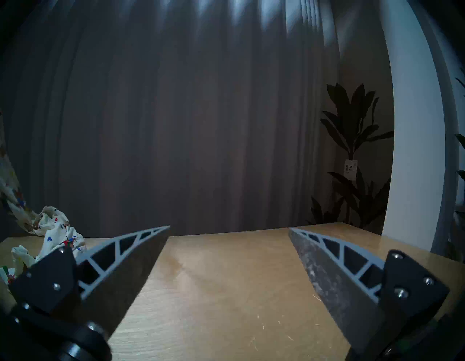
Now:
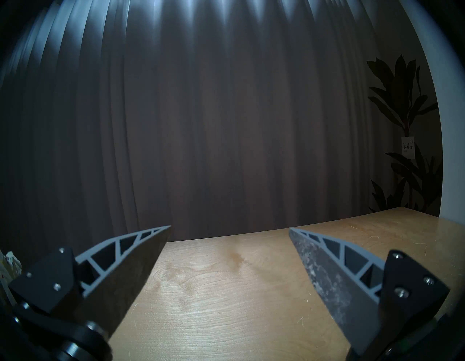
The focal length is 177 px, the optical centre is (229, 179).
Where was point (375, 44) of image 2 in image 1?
[337, 72]
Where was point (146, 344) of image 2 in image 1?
out of view
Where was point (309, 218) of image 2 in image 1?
[251, 226]
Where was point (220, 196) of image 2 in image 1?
[160, 193]
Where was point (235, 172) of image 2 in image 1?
[182, 169]
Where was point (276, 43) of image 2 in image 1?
[245, 48]
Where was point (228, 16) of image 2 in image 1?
[205, 9]
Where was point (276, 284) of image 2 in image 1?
[220, 297]
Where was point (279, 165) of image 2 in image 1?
[228, 169]
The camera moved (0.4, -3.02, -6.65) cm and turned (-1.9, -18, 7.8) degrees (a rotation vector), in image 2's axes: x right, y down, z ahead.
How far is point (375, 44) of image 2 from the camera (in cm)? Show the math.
Same point in image 1: (337, 72)
Lens distortion: too large to triangulate
Depth ~ 102.7 cm
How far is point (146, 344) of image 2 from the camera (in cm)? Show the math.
Same point in image 1: out of view, so can't triangulate
Depth ~ 22.1 cm
